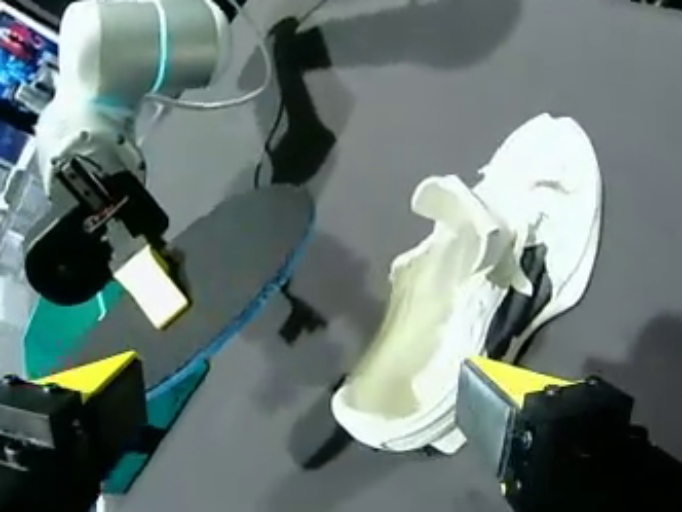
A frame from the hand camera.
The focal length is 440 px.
Who is nearer to the camera, the point at (144, 362) or the point at (333, 352)?
A: the point at (333, 352) B: the point at (144, 362)
-> B
Is the point at (307, 268) nearer the camera than the point at (506, 439), or is it the reverse?
A: the point at (307, 268) B: the point at (506, 439)
-> B
How far would I have to move to get from the point at (307, 268) to the point at (420, 134) in a straight line?
A: 29.3 cm B: 19.6 cm
-> B
Quick one: depth of the point at (210, 122)?
A: 777.4 cm B: 167.1 cm C: 77.5 cm D: 360.4 cm
-> C
